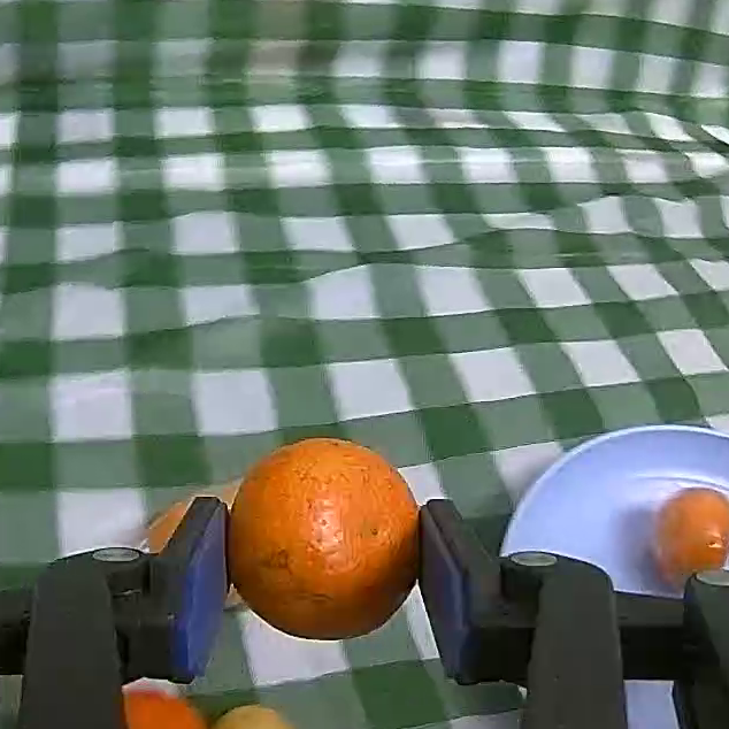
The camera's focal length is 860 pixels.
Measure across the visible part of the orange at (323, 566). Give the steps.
Physical size ~ 3.6 cm
Endpoints: (323, 438), (323, 638)
Size in pixels = 638 - 438 = 200 px
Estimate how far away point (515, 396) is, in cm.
39.7
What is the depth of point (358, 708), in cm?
27.1
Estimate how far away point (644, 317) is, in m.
0.46
